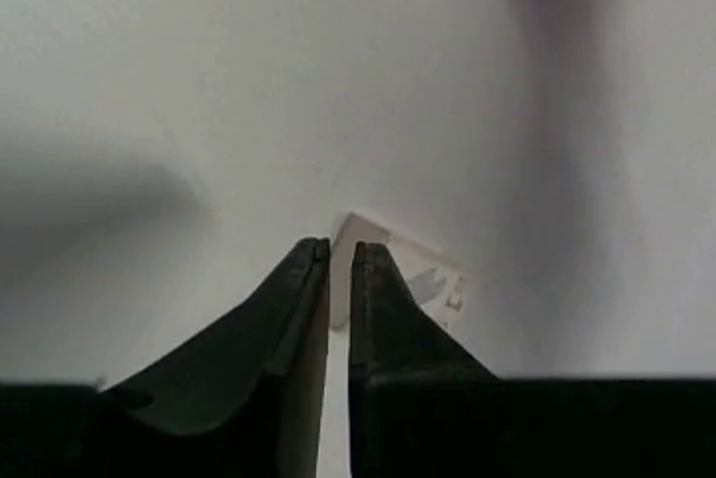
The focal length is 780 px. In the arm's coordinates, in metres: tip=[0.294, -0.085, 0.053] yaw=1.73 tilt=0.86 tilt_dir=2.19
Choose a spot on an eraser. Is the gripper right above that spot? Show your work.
Eraser: pixel (422, 267)
Spot straight below the gripper: (210, 178)
Gap right in the image ≈ 0.056 m
Gap up in the image ≈ -0.048 m
Image right, in the arm's axes = (cos(yaw), sin(yaw)) = (cos(1.73), sin(1.73)) = (-0.159, 0.987)
Image up, in the arm's axes = (-sin(yaw), cos(yaw)) = (-0.987, -0.159)
Move = gap right * image right + gap up * image up = 0.056 * (-0.159, 0.987) + (-0.048) * (-0.987, -0.159) = (0.038, 0.063) m
Target = tip + move = (0.294, -0.085) + (0.038, 0.063) = (0.332, -0.022) m
Length of the move = sqrt(0.038^2 + 0.063^2) = 0.074 m
Lined up (within 0.02 m)? 0.074 >= 0.02, so no
